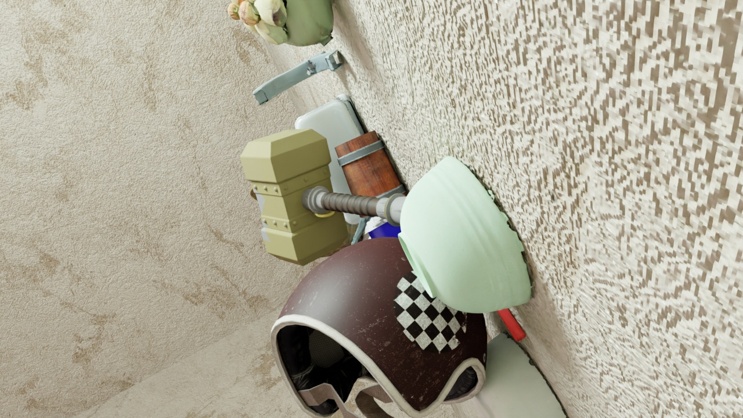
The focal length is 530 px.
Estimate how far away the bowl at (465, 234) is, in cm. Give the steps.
Endpoints: (437, 162), (521, 304)
True size ≈ 15.1 cm
Size in the image = √((521 - 437)² + (304 - 162)²) = 165 px
Depth = focal length · true size / size in the image = 530 · 15.1 / 165 = 48.5 cm
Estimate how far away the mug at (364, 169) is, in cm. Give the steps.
Endpoints: (355, 137), (381, 194)
True size ≈ 9.5 cm
Size in the image = √((381 - 355)² + (194 - 137)²) = 63 px
Depth = focal length · true size / size in the image = 530 · 9.5 / 63 = 79.9 cm
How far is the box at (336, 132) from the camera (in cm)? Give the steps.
Endpoints: (300, 116), (358, 223)
True size ≈ 21.0 cm
Size in the image = √((358 - 300)² + (223 - 116)²) = 122 px
Depth = focal length · true size / size in the image = 530 · 21.0 / 122 = 91.2 cm
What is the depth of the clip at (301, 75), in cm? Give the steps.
Endpoints: (254, 96), (341, 55)
True size ≈ 14.6 cm
Size in the image = √((341 - 254)² + (96 - 55)²) = 96 px
Depth = focal length · true size / size in the image = 530 · 14.6 / 96 = 80.6 cm
